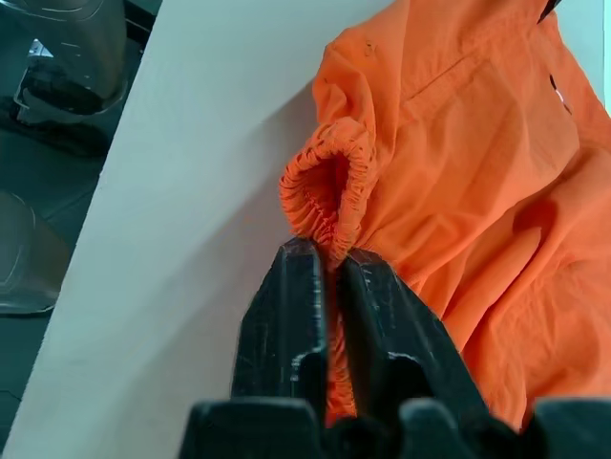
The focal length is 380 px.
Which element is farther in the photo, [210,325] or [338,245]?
[210,325]

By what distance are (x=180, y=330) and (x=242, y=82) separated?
9.8cm

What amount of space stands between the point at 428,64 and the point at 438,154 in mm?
35

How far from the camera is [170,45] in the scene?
14.1 centimetres

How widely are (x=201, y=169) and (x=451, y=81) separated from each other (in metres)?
0.099

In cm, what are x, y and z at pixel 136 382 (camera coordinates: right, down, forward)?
(-5.0, 4.7, 11.3)

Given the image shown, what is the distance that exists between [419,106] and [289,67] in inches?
2.50

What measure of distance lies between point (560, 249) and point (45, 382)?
205 mm

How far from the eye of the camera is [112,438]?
0.108 metres

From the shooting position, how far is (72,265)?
0.111 metres

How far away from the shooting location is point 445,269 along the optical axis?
0.127 m

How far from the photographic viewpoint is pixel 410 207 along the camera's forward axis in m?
0.119

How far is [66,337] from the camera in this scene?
10.7cm

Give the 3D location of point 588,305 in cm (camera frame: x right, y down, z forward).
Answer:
(13.3, 3.6, 17.3)

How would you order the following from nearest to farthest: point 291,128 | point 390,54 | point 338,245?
1. point 338,245
2. point 390,54
3. point 291,128

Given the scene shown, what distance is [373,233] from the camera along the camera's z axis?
0.365 ft

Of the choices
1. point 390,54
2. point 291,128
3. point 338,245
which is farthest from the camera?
point 291,128

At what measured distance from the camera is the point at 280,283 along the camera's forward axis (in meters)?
0.070

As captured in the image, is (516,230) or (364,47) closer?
(364,47)

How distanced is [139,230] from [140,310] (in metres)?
0.025

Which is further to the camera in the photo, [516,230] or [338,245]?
[516,230]

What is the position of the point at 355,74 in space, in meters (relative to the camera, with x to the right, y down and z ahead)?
(0.015, -0.042, 0.104)

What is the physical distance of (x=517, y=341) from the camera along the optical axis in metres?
0.151
